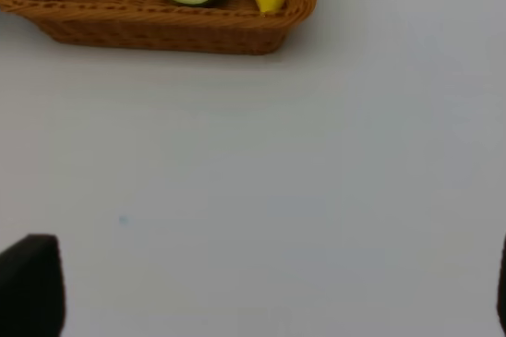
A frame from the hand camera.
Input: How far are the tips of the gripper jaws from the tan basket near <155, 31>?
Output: The tan basket near <155, 31> lies roughly 16.8 in from the fingertips.
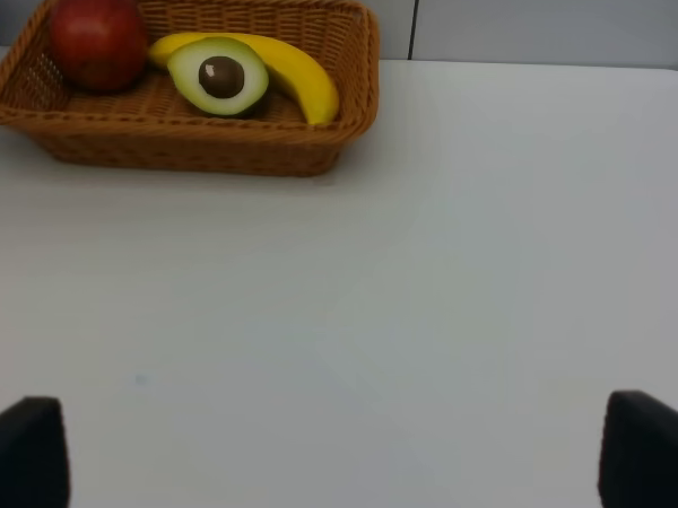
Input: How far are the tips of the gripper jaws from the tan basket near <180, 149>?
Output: The tan basket near <180, 149> lies roughly 16.8 in from the fingertips.
